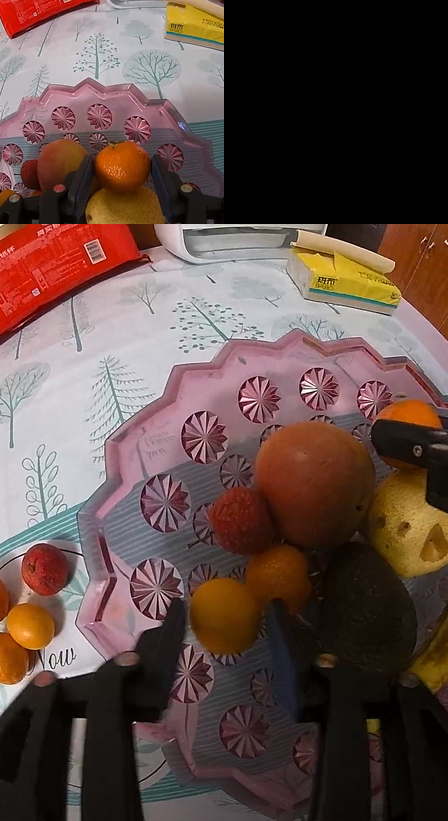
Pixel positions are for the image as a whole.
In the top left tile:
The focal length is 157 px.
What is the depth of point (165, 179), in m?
0.09
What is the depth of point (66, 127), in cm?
17.4
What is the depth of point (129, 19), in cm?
31.7
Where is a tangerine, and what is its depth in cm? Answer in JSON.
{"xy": [123, 166], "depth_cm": 10.3}
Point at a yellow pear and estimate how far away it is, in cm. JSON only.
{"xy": [125, 215], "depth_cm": 10.2}
